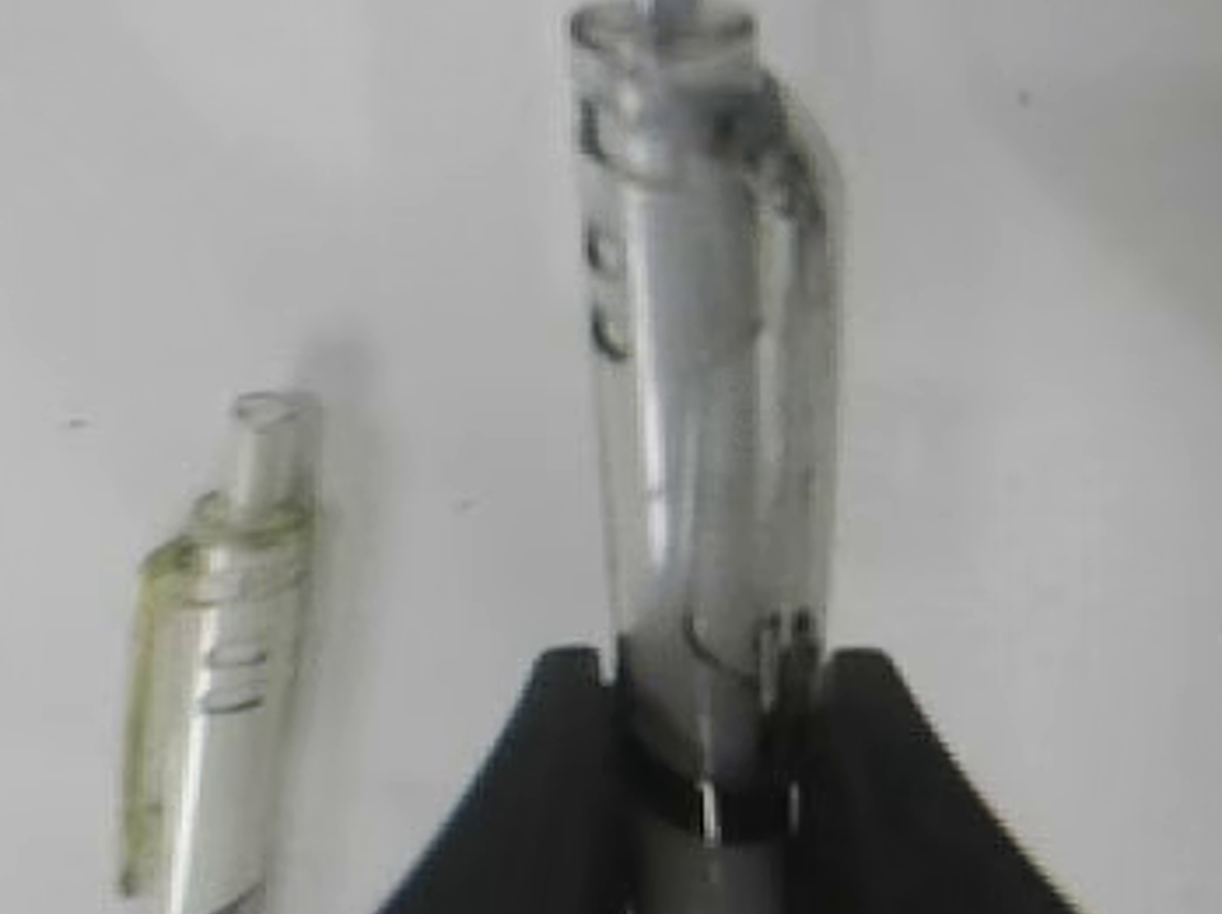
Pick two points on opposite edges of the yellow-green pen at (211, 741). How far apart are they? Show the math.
Real span ≈ 1.5 cm
Opposite edges: (125, 732), (285, 750)
Apparent span = √((285 − 125)² + (750 − 732)²) = 161 px
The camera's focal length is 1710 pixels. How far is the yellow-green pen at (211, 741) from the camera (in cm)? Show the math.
Distance from the camera = focal length × real span ÷ apparent span = 1710 × 1.5 ÷ 161 = 15.9 cm
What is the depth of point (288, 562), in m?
0.163
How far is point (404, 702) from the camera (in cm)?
17.5
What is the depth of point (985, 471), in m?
0.162
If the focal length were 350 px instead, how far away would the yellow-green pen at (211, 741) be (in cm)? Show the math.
Distance from the camera = focal length × real span ÷ apparent span = 350 × 1.5 ÷ 161 = 3.3 cm
